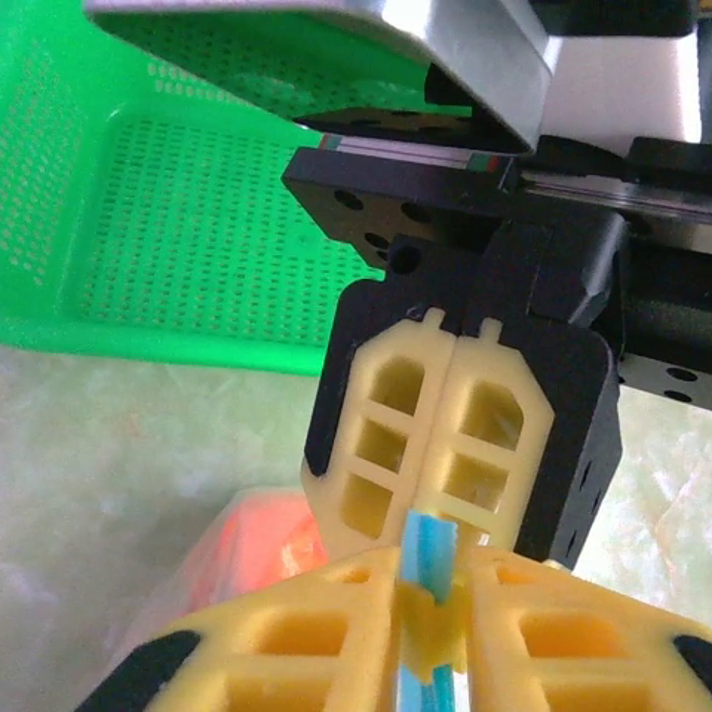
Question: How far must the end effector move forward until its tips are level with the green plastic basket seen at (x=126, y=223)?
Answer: Close to 32.6 cm.

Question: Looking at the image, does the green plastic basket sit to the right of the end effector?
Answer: No

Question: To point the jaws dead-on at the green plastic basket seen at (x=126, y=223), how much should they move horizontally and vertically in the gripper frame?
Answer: Move the gripper 21.7 cm left and 4.4 cm down.

